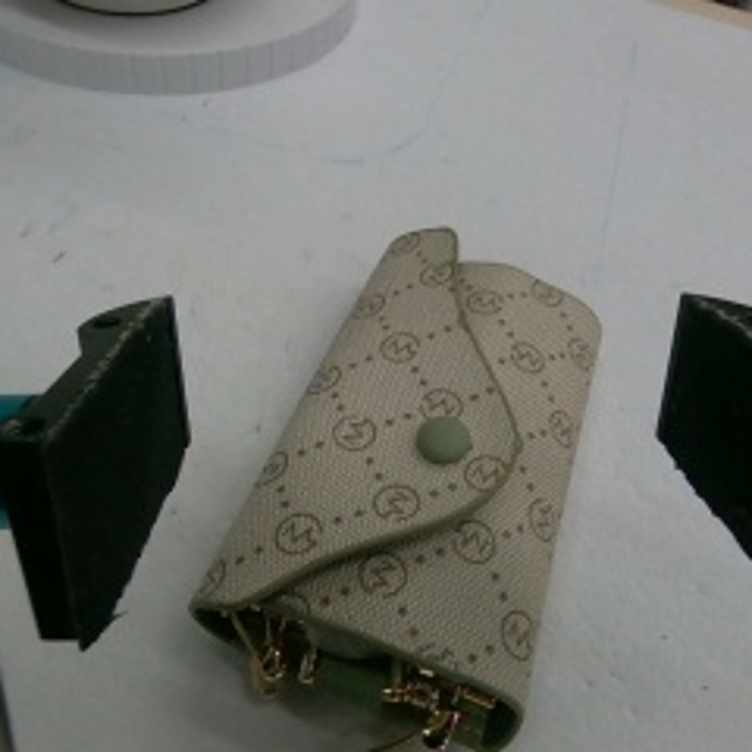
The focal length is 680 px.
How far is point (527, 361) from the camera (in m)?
0.157
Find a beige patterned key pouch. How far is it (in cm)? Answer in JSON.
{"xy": [377, 581], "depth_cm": 12.0}
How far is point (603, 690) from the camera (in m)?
0.138
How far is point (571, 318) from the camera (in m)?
0.173
